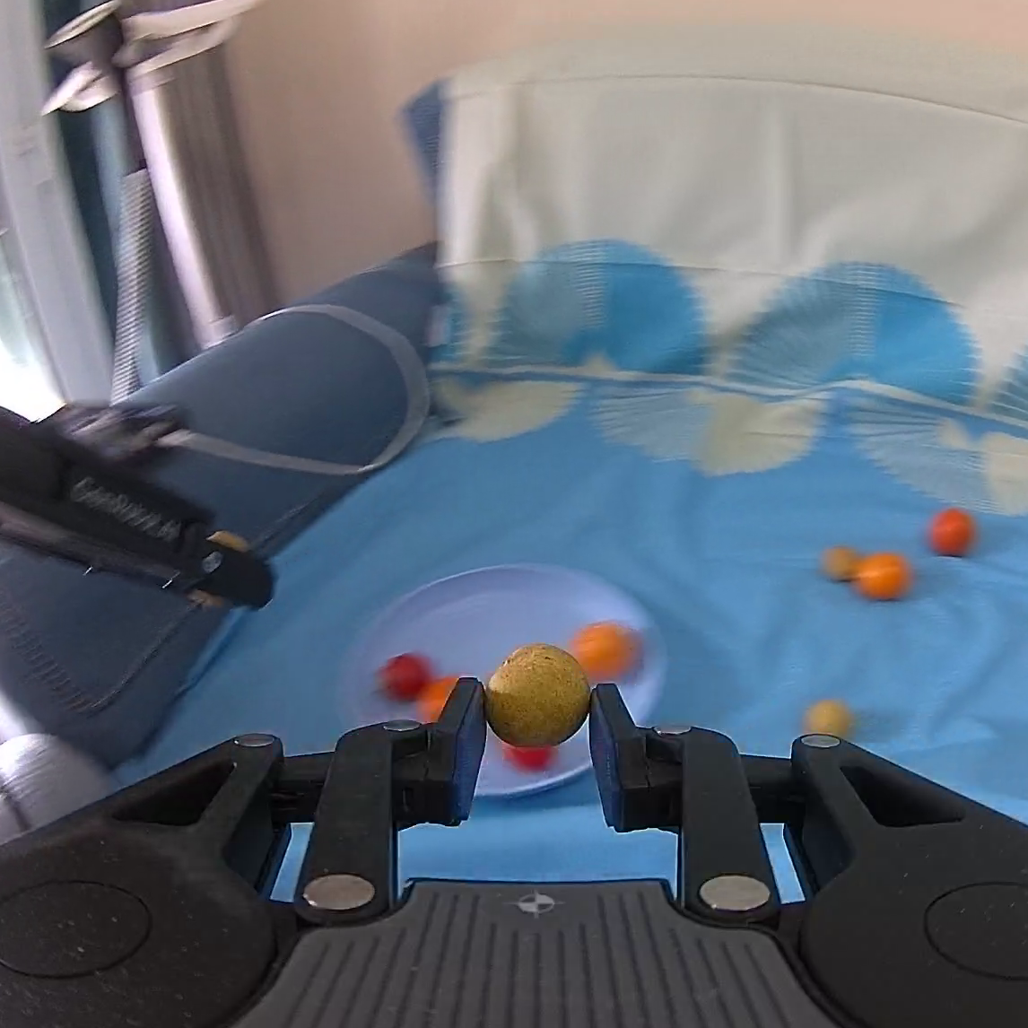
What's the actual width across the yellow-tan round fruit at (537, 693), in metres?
Looks like 0.019 m.
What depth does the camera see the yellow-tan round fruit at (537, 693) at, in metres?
0.120 m from the camera.
